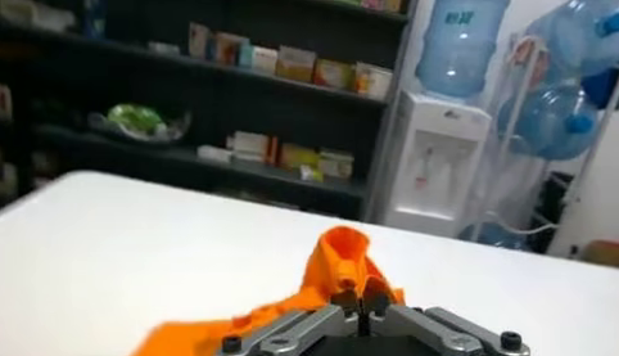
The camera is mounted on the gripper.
Where along the depth axis is the spot at pixel (0, 3), counting from the camera? Tell me briefly.
Answer:
5.9 ft from the camera.
Where along the depth axis is the spot at pixel (537, 339), counting from the camera? Tell me briefly.
Answer:
1.4 ft from the camera.
Where along the depth axis is the spot at pixel (251, 230), counting from the camera? Tell me briefly.
Answer:
1.8 ft from the camera.
Where along the depth axis is the spot at pixel (433, 297), counting from the camera? Tell me briefly.
Answer:
1.6 ft from the camera.
Where along the depth axis is the spot at pixel (163, 57), counting from the camera? Tell me briefly.
Answer:
5.3 ft from the camera.
Where along the depth axis is the spot at pixel (3, 120), counting from the camera? Tell me briefly.
Answer:
5.8 ft from the camera.
